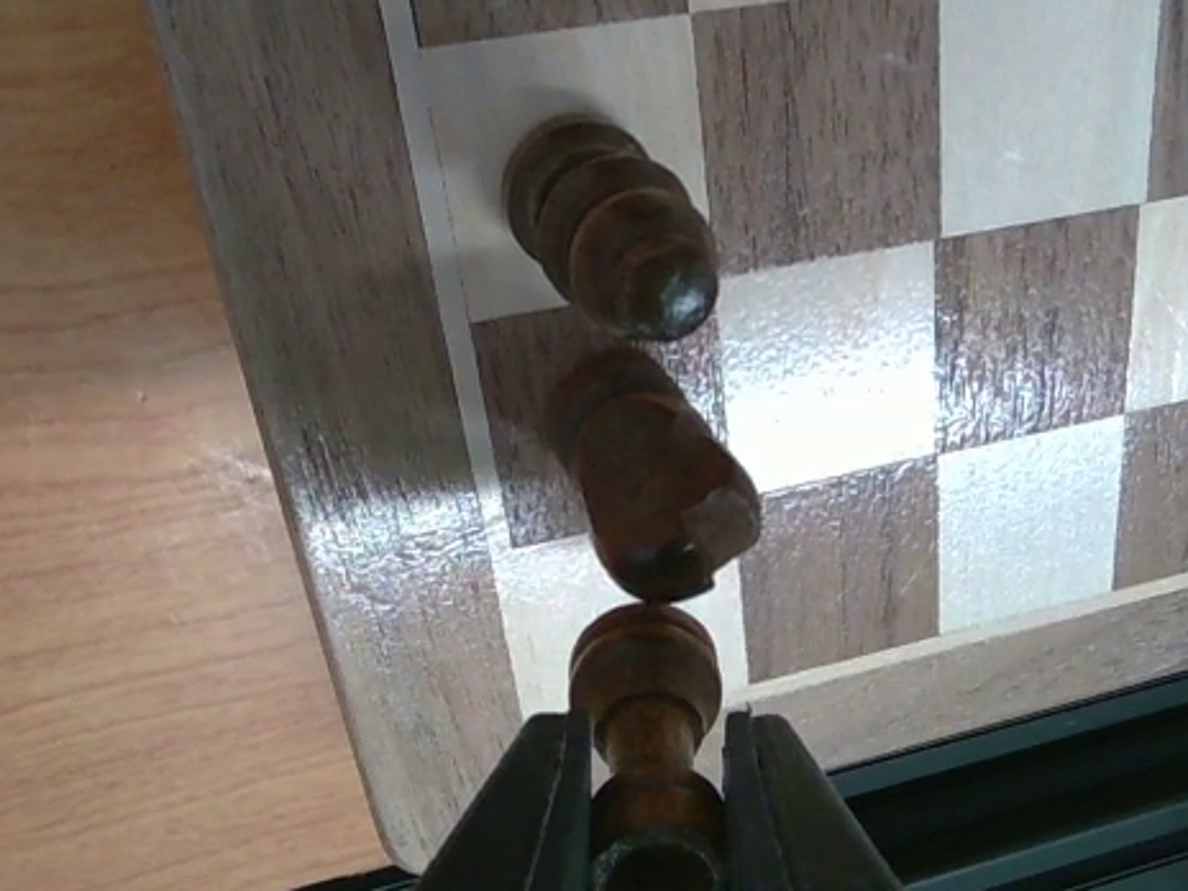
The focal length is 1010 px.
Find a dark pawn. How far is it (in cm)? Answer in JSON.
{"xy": [672, 500], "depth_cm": 9.3}
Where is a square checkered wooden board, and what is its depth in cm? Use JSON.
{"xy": [1063, 108], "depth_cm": 12.5}
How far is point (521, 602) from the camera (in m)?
0.132
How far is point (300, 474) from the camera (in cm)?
11.9
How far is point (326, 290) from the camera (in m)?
0.112
